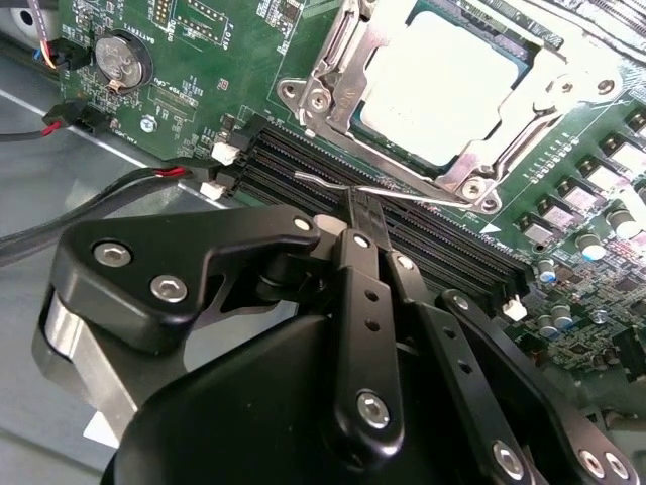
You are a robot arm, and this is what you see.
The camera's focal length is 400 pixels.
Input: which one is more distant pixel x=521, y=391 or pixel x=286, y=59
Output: Pixel x=286, y=59.
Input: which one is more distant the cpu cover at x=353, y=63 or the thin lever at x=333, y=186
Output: The thin lever.
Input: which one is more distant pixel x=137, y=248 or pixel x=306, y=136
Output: Pixel x=306, y=136.
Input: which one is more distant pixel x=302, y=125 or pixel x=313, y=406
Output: Pixel x=302, y=125.
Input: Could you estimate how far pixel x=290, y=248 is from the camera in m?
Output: Approx. 0.11m.
